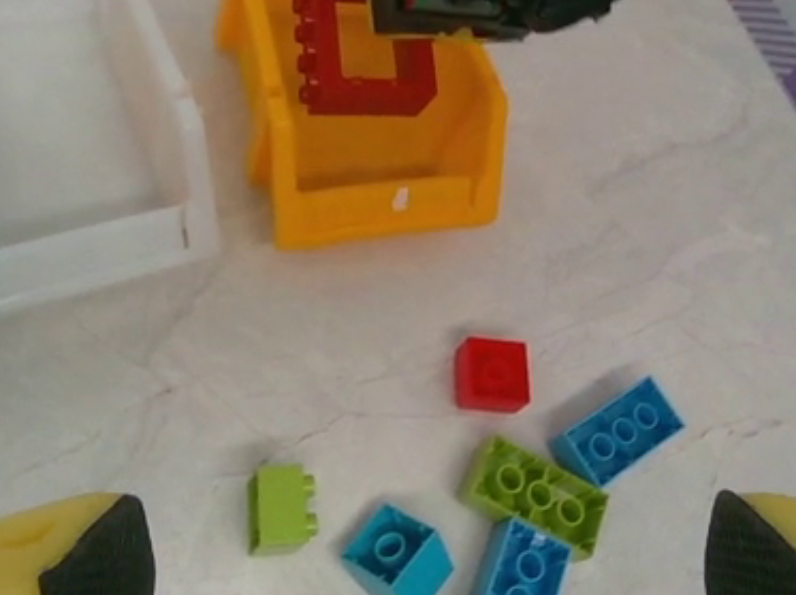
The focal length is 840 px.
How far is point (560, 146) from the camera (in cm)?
52.6
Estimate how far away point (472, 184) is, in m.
0.435
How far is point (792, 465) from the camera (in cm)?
46.5
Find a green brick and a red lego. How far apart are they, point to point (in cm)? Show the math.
Green brick: at (513, 480), depth: about 39.0 cm
Red lego: at (489, 367), depth: about 41.1 cm
Offset in the image plane: about 5.0 cm
Depth offset = 41.1 - 39.0 = 2.1 cm
Distance = sqrt(offset in the image plane^2 + depth offset^2) = sqrt(5.0^2 + 2.1^2) = 5.4 cm
